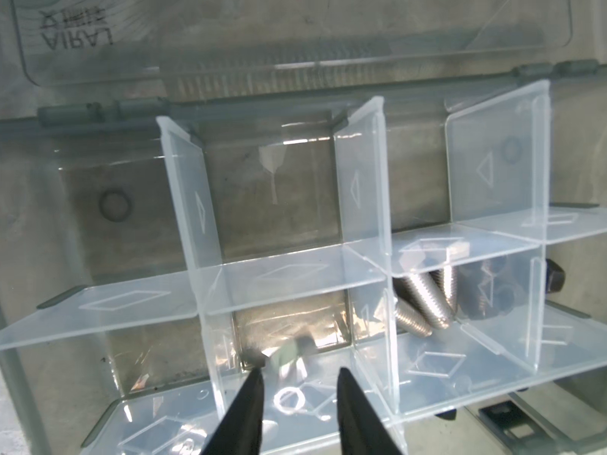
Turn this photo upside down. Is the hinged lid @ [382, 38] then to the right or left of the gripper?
Left
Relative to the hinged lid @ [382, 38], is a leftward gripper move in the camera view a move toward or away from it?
Away from
